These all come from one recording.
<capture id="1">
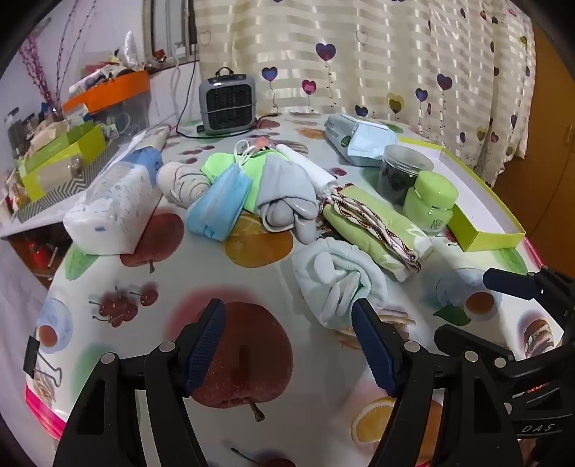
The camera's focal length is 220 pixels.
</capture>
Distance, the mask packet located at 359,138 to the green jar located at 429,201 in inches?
about 6.1 inches
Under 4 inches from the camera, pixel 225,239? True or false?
false
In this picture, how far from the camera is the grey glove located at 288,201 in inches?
about 7.6 inches
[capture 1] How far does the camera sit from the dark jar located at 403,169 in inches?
about 8.8 inches
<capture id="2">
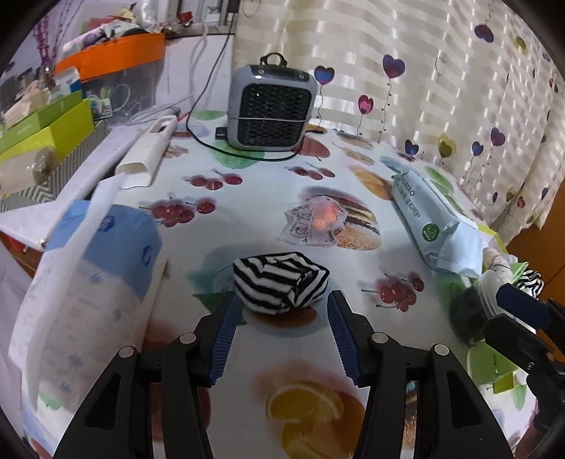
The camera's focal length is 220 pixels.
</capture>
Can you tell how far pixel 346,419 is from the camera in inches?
about 4.4 inches
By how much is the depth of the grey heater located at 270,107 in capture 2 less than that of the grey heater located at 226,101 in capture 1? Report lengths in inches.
4.8 inches
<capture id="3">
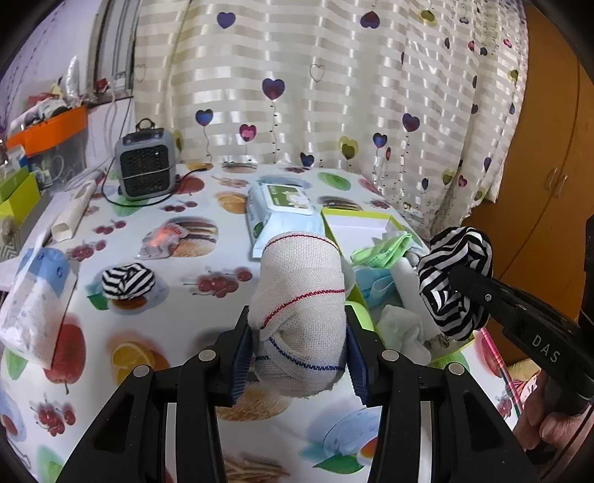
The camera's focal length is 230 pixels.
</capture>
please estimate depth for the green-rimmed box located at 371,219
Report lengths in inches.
about 16.3 inches
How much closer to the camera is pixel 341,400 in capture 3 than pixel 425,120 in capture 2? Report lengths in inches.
9.3 inches
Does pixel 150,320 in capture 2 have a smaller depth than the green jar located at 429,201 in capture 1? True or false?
true
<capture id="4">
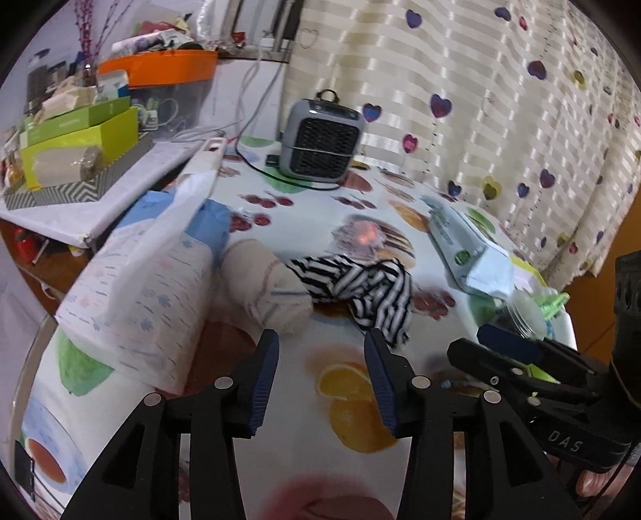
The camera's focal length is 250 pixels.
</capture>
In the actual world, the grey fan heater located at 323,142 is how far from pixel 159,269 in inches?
about 11.8 inches
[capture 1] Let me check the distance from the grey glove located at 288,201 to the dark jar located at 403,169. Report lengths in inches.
about 5.8 inches
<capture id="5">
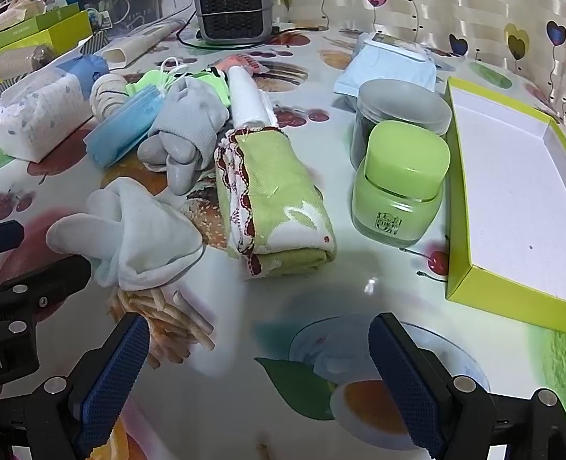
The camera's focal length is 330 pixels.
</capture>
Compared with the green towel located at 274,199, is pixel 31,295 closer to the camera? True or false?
true
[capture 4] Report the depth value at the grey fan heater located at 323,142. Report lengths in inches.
about 13.0 inches
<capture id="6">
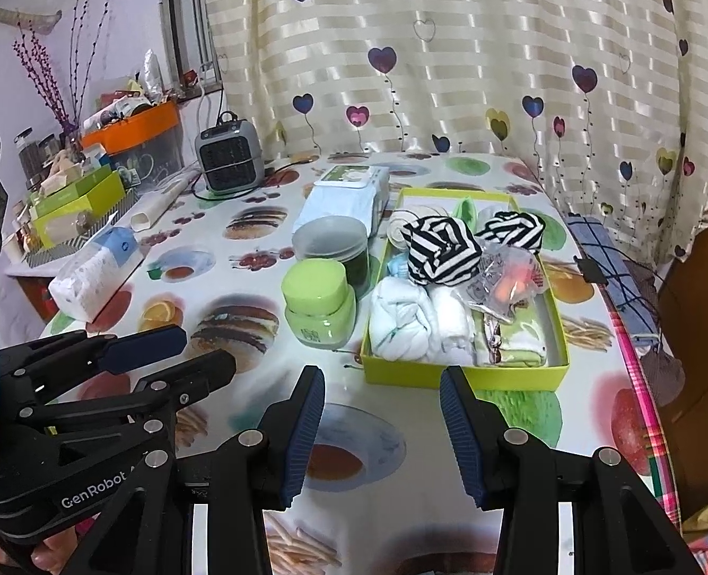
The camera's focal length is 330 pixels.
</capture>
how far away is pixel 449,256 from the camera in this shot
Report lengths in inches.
about 8.8 inches
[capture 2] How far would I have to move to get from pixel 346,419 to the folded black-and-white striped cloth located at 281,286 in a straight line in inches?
about 4.5 inches
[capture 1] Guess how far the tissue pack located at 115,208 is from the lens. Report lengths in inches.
about 6.4 inches
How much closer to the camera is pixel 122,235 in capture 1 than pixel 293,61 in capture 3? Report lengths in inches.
10.1 inches
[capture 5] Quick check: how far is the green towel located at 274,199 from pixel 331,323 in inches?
about 2.9 inches
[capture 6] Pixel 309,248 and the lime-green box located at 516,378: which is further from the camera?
pixel 309,248
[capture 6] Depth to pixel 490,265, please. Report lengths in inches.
about 9.0 inches
